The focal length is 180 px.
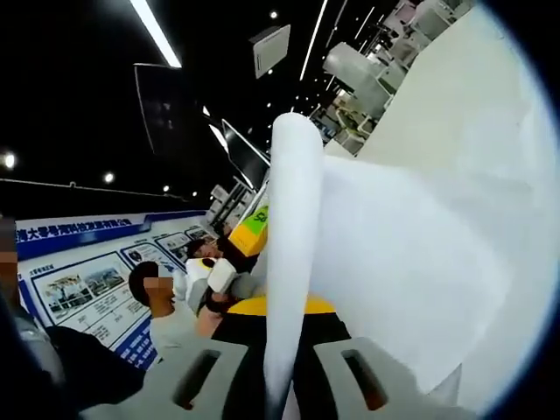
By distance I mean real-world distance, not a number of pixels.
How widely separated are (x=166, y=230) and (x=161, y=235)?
0.31 meters

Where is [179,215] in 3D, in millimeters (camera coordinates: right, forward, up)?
(-2301, 3769, -74)

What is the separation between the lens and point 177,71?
1.291 feet

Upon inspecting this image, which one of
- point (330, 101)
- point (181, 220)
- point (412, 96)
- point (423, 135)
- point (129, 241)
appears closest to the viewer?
point (423, 135)

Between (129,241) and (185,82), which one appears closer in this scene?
(185,82)

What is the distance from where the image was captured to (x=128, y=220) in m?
2.01

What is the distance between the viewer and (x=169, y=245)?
2.40 metres

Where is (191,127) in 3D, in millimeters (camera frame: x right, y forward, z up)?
(-363, 628, 346)

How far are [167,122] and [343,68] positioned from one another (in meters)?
6.65

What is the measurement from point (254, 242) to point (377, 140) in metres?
0.35

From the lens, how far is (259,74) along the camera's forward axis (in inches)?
104.88

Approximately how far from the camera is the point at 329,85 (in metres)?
4.97

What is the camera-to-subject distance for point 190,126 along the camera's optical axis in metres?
0.62

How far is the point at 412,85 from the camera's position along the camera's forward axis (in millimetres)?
322

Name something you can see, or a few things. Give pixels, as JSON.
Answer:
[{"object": "blue-and-white wall poster", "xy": [87, 281]}, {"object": "seated person", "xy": [166, 306]}]

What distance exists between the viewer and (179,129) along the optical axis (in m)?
0.64

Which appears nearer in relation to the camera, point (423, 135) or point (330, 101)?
point (423, 135)

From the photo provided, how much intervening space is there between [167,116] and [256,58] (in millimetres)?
2633
